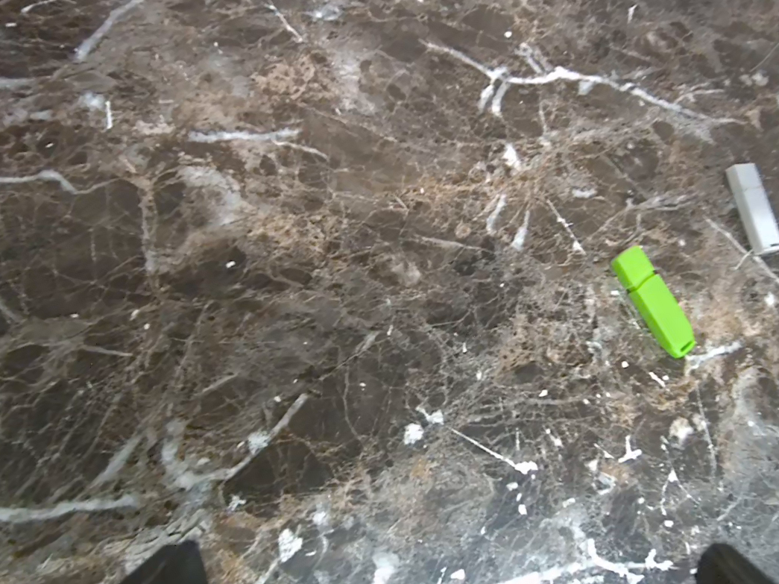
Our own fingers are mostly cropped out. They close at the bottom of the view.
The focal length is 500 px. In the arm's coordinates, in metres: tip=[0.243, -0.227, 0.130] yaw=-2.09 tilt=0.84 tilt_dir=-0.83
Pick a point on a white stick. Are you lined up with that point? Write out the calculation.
White stick: pixel (754, 219)
Spot straight below the gripper: (348, 515)
Gap right in the picture ~ 0.241 m
Gap up in the picture ~ 0.154 m
Picture right, in the arm's axes = (cos(yaw), sin(yaw)) = (cos(-2.09), sin(-2.09)) = (-0.496, -0.868)
Picture up, in the arm's axes = (-sin(yaw), cos(yaw)) = (0.868, -0.496)
Move = gap right * picture right + gap up * picture up = 0.241 * (-0.496, -0.868) + 0.154 * (0.868, -0.496) = (0.014, -0.286) m
Target = tip + move = (0.243, -0.227) + (0.014, -0.286) = (0.257, -0.513) m
Length of the move = sqrt(0.014**2 + (-0.286)**2) = 0.286 m
Lined up (within 0.02 m)? 0.286 >= 0.02, so no
